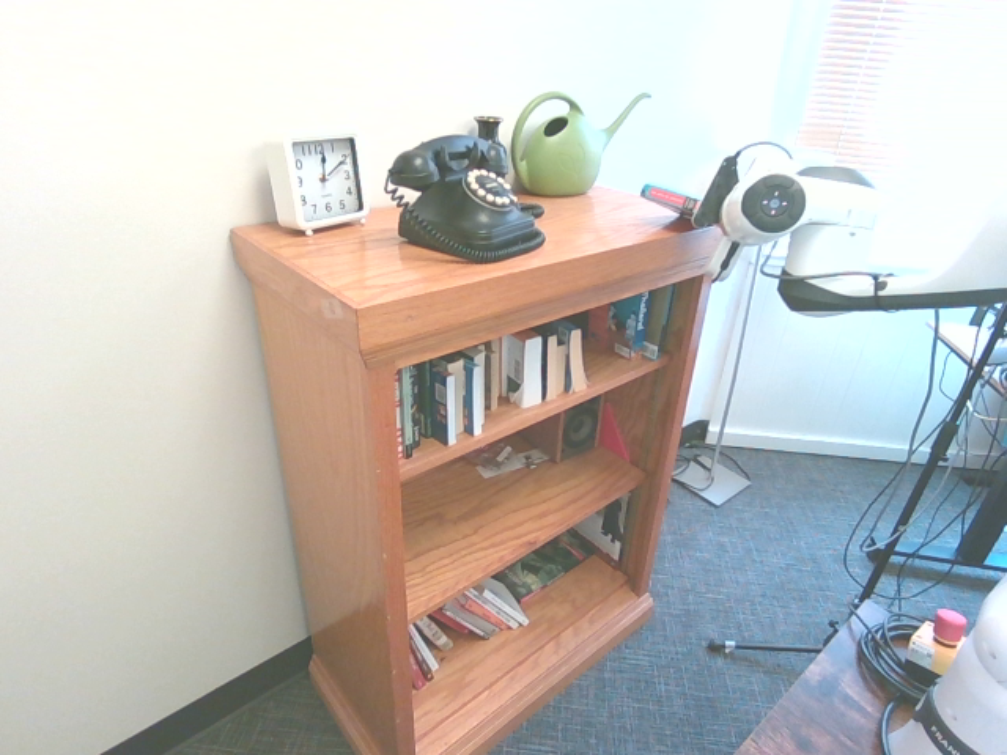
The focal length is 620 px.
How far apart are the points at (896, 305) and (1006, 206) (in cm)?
14.4
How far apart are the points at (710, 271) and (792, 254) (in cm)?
15.4
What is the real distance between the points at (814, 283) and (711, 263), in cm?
18.2
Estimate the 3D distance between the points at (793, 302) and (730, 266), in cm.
14.7
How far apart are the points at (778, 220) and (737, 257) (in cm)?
18.3
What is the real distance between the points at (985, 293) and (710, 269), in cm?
36.1
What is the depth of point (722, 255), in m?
0.92
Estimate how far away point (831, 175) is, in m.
0.75
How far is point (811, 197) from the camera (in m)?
0.73
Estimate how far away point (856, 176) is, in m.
0.75
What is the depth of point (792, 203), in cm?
72.7
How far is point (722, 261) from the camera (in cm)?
90.9
